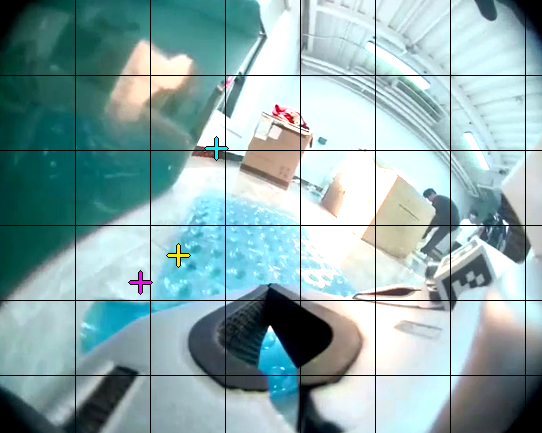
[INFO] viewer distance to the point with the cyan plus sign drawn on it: 1272 mm
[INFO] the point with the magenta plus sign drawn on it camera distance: 127 mm
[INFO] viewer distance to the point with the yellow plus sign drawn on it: 195 mm
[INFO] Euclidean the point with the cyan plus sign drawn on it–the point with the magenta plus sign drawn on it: 1425 mm
